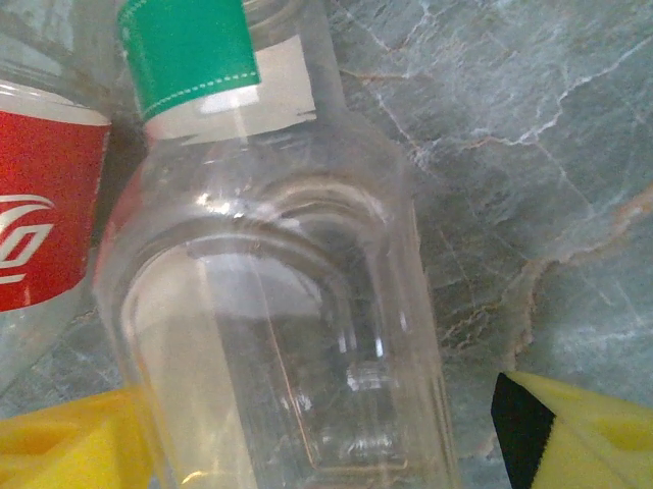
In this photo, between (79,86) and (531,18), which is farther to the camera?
(79,86)

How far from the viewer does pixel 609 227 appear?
0.097 meters

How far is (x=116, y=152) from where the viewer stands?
12.2 centimetres

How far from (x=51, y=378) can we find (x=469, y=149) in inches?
6.43

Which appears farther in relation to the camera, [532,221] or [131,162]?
[131,162]

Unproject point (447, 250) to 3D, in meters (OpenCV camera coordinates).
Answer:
(0.033, 0.001, 0.107)

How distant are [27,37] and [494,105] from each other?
139mm

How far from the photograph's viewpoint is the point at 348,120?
0.344 feet

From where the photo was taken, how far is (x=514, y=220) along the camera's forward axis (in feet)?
0.333

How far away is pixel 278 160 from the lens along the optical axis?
0.314 feet

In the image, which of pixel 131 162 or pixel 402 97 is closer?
pixel 402 97

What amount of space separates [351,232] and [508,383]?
5.0 cm

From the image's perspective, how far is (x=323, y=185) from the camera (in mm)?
101

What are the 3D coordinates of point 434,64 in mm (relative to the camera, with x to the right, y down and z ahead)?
(28, -45, 98)

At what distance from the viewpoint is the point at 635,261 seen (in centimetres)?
9.7

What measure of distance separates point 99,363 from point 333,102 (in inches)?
4.70

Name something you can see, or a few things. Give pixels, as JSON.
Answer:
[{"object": "clear empty bottle", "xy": [287, 307]}, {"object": "red-labelled bottle", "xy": [41, 234]}]

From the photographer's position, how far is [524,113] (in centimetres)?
9.6
